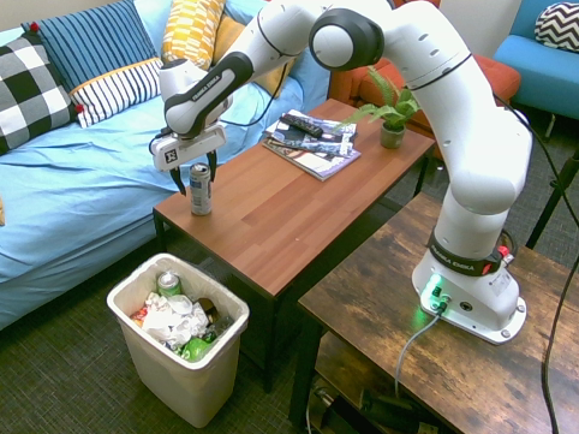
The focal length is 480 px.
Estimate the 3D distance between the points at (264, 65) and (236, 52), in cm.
6.0
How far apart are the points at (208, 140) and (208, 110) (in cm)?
25.7
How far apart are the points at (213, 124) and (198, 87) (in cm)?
24.7
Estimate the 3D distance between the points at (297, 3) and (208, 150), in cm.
52.0
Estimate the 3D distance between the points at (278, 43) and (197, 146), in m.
0.419
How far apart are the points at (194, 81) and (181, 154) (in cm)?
20.4
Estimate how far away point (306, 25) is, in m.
0.840
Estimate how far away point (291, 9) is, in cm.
83.4
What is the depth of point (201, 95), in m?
0.956
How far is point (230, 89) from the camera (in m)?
0.927
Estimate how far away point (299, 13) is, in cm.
83.0
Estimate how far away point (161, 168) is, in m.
1.168
